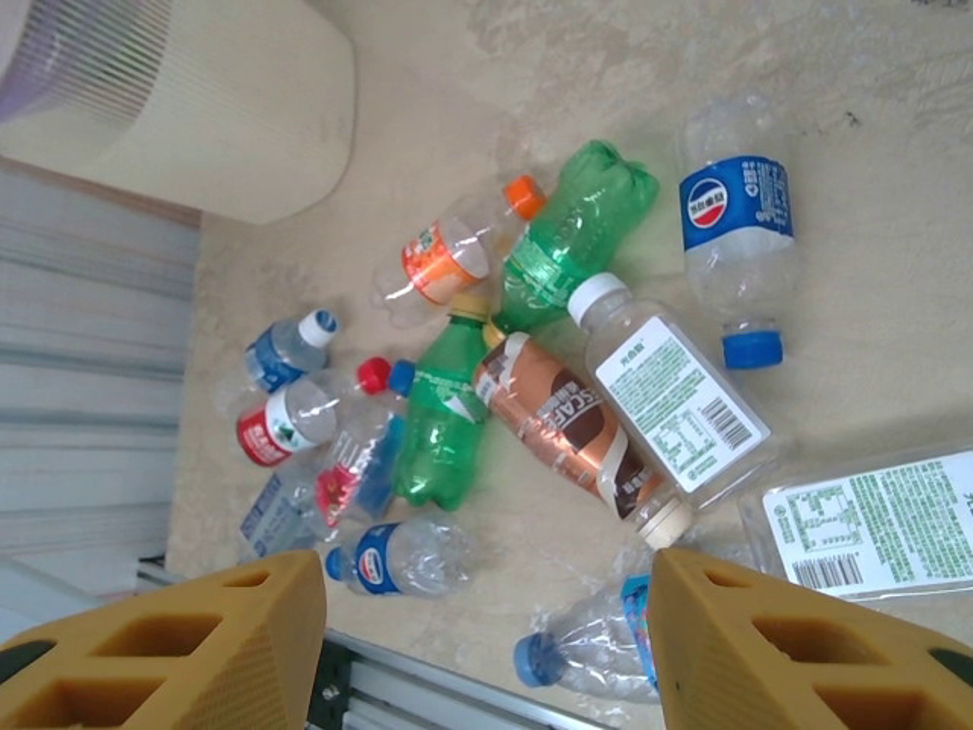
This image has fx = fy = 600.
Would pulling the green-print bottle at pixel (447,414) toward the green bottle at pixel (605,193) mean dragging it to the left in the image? No
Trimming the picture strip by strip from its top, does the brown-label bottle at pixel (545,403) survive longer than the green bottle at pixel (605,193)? Yes
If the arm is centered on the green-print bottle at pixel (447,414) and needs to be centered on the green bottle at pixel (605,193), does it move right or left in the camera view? Right
